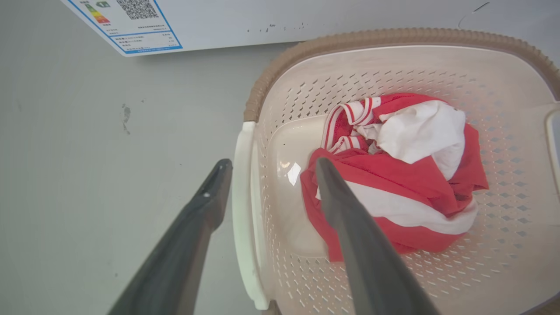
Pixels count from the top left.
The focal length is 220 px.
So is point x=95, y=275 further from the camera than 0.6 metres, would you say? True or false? false
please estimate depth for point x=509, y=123 approx. 22.8 centimetres
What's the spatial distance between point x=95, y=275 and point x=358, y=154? approx. 38.2 centimetres
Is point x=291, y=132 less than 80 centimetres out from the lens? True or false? true
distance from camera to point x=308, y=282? approx. 22.5 centimetres
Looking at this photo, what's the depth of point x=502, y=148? approx. 23.8 centimetres
